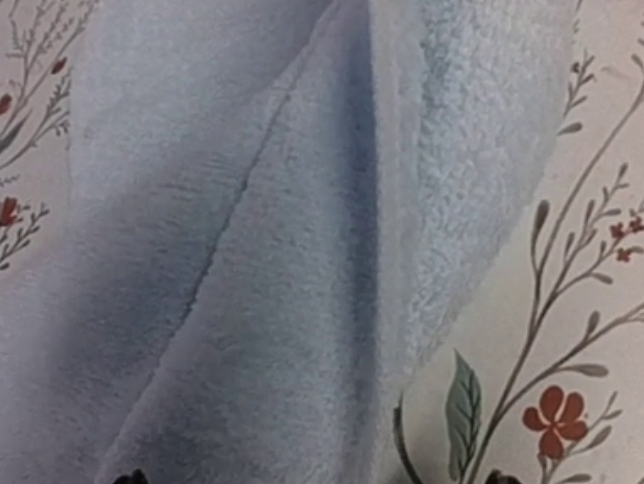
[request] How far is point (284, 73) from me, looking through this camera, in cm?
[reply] About 16.7 cm from the camera.
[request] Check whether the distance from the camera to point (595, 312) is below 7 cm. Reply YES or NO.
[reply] NO.
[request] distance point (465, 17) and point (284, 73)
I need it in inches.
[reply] Straight line: 2.8 in.
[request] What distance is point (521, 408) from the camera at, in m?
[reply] That's 0.122 m.
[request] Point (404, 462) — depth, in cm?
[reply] Roughly 12.5 cm from the viewpoint.
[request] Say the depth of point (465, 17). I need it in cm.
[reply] About 10.9 cm.
